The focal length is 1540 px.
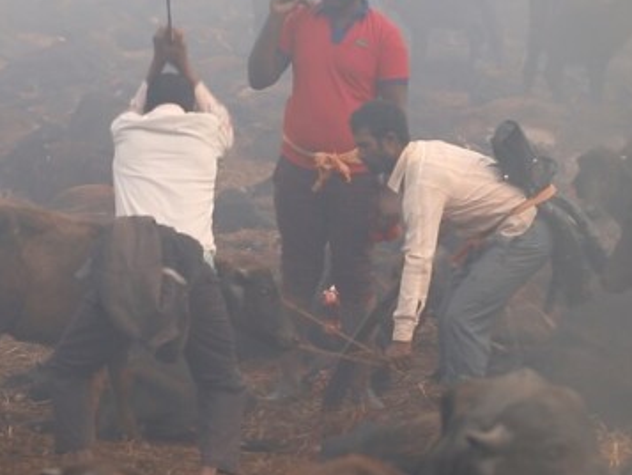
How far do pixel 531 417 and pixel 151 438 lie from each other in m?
3.88

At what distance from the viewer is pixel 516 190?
8.12 m

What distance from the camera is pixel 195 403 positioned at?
8.76 metres

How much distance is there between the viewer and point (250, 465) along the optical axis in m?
8.00

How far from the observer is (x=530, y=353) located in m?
9.53

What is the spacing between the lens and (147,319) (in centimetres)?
732

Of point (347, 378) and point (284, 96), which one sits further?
point (284, 96)

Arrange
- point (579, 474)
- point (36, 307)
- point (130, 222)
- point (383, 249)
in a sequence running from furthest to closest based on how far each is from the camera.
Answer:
1. point (383, 249)
2. point (36, 307)
3. point (130, 222)
4. point (579, 474)

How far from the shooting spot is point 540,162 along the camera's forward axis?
8.27 m

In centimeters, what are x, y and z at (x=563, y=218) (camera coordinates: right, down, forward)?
(135, -10, 836)

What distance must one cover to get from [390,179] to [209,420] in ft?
5.11

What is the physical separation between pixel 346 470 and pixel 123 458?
3381 mm

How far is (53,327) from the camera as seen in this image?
8866 millimetres

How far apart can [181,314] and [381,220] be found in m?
1.92

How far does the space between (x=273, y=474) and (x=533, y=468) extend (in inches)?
118

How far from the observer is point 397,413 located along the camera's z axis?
8.73 m

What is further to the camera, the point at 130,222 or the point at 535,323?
the point at 535,323

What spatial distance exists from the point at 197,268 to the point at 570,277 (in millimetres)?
2205

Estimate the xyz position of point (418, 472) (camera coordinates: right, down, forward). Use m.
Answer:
(0.35, 0.79, 5.18)

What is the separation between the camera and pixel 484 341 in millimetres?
8236

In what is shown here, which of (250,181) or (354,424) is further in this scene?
(250,181)

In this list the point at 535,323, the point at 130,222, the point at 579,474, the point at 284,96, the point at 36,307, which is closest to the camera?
the point at 579,474

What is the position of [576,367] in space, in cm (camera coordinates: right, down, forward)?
(155, 77, 915)
